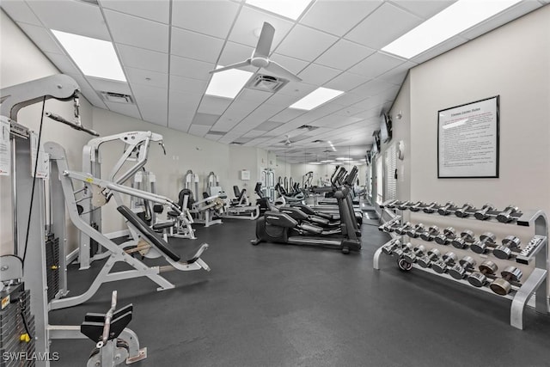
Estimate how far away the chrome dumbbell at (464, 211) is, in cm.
223.4
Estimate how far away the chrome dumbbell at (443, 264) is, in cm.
235.0
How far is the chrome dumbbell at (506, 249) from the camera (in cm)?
194.2
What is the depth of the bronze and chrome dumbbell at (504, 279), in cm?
196.7
